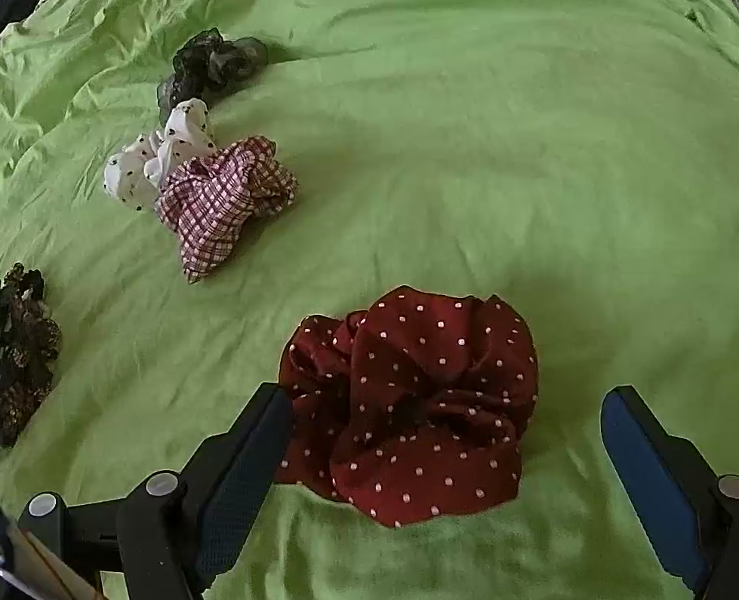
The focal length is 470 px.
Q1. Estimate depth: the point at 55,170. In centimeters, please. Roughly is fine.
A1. It's roughly 40 cm from the lens.

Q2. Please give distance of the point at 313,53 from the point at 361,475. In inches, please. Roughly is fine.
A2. Roughly 13 in.

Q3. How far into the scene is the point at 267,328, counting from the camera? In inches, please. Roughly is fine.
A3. 8 in, roughly.

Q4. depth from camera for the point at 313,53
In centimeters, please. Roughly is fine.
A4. Approximately 35 cm.

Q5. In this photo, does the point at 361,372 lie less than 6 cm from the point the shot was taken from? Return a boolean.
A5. false

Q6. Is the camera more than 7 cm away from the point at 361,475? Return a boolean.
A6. true

